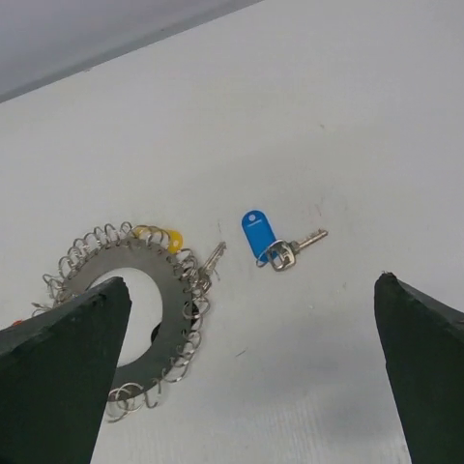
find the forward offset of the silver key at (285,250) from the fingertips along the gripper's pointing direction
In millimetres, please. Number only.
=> 126
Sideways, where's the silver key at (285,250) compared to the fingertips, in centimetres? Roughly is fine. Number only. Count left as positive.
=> -3
